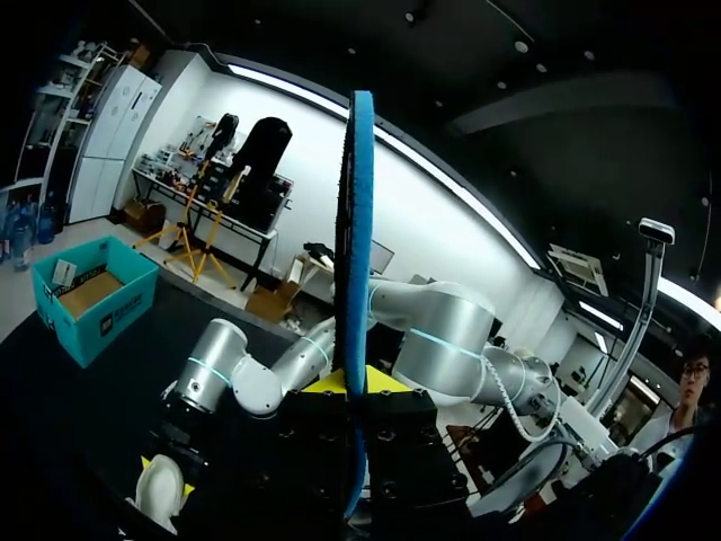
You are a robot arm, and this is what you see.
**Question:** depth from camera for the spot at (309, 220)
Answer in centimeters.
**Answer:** 304.4 cm

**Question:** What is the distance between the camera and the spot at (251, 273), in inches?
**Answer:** 113.8 in

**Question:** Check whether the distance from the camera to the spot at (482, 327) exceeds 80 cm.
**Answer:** no

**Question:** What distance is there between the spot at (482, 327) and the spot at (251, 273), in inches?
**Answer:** 119.2 in

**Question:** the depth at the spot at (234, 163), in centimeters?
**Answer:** 164.5 cm

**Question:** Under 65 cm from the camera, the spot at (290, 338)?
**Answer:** no

